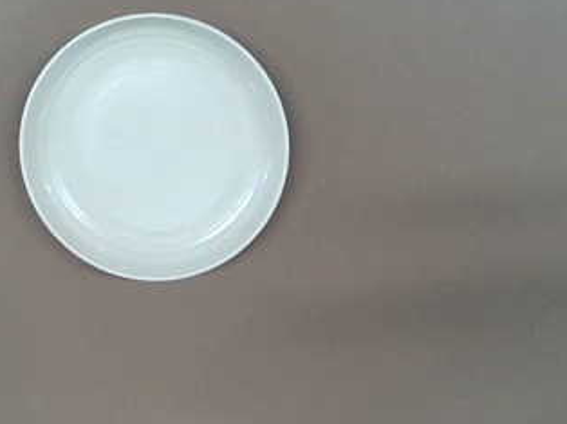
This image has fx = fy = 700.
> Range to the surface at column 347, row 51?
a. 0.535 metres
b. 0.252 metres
a
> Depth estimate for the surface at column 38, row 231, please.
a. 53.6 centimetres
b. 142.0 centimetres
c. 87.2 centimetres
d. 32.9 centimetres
a
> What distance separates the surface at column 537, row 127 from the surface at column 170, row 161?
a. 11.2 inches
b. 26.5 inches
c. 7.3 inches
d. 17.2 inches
a
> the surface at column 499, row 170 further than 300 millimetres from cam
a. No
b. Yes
b
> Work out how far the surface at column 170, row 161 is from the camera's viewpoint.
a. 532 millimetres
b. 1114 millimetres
a
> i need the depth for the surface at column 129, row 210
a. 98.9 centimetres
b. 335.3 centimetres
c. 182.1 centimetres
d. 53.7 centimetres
d
